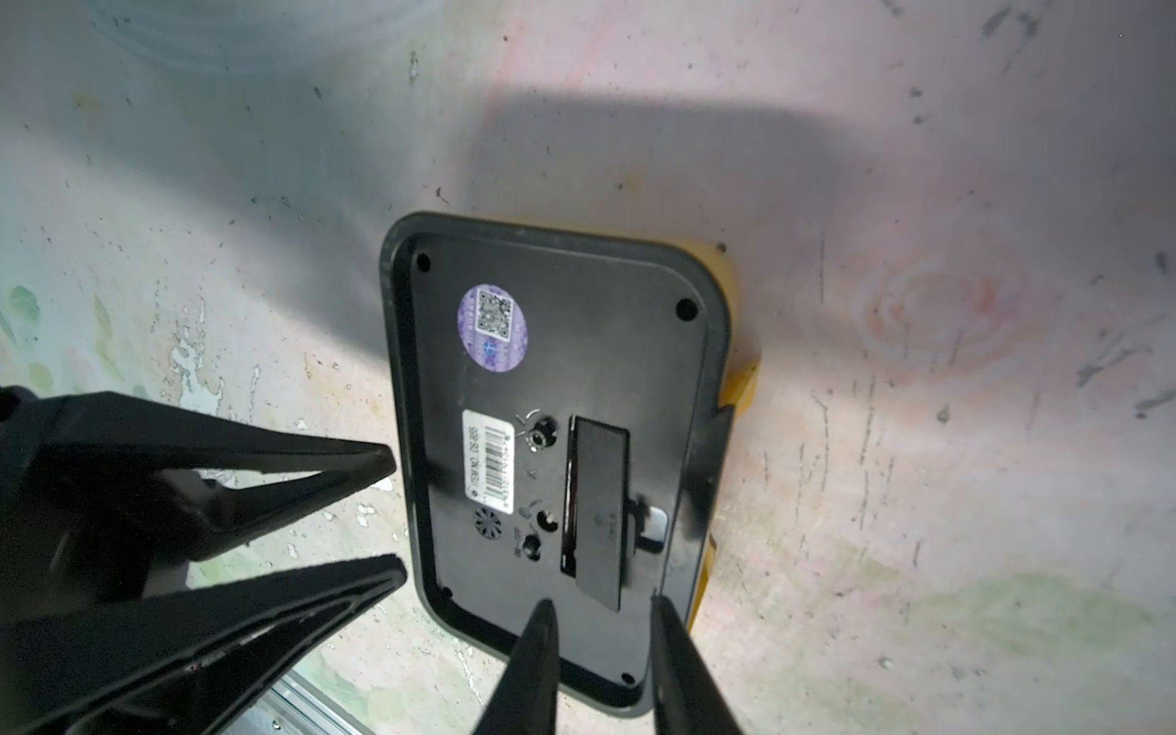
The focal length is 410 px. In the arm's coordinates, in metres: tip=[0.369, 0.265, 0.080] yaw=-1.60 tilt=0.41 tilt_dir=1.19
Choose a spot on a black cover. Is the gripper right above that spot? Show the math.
Black cover: at (595, 503)
Going straight down, the gripper lands at: (635, 529)
Error right in the image ≈ -0.013 m
Error up in the image ≈ 0.005 m
Image right, in the arm's axes = (cos(yaw), sin(yaw)) = (cos(-1.60), sin(-1.60)) = (-0.029, -1.000)
Image up, in the arm's axes = (-sin(yaw), cos(yaw)) = (1.000, -0.029)
Move = error right × image right + error up × image up = -0.013 × (-0.029, -1.000) + 0.005 × (1.000, -0.029) = (0.005, 0.013) m
Target = tip + move = (0.369, 0.265) + (0.005, 0.013) = (0.374, 0.278) m
Length of the move = √(0.005² + 0.013²) = 0.014 m
Lined up (within 0.02 m)? 0.014 < 0.02, so yes
